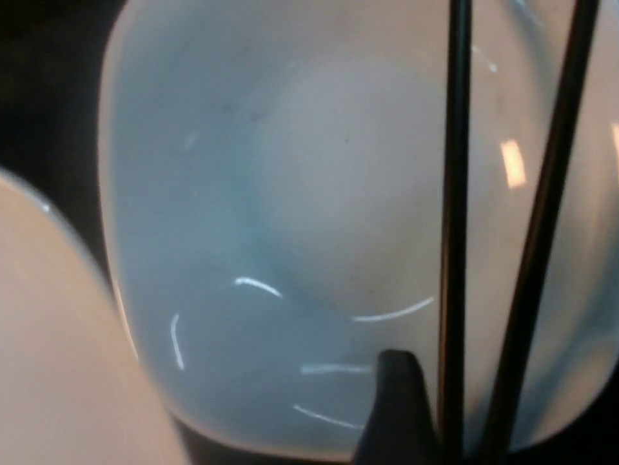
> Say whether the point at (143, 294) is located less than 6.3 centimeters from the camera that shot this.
nope
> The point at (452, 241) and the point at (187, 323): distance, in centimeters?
7.3 centimeters
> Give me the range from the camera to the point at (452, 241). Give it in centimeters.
15.4 centimeters
